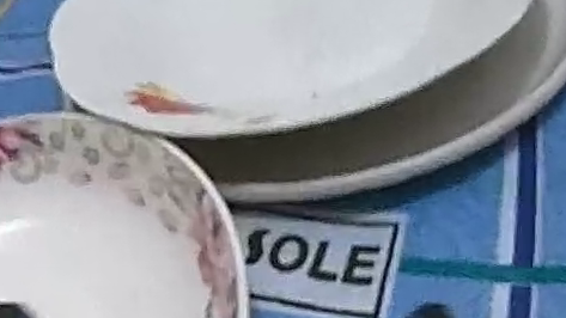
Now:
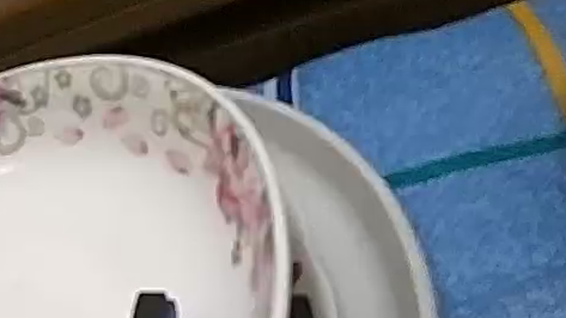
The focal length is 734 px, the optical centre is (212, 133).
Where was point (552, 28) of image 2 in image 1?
out of view
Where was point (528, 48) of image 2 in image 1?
out of view
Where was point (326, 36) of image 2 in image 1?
out of view
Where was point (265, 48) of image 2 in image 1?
out of view
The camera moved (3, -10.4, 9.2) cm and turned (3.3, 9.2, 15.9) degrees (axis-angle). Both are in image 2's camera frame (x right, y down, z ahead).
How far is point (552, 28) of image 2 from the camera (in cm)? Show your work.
Match in image 1: out of view, so can't triangulate
Estimated depth ≈ 19.5 cm
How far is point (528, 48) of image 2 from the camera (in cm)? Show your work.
Match in image 1: out of view, so can't triangulate
Estimated depth ≈ 19.4 cm
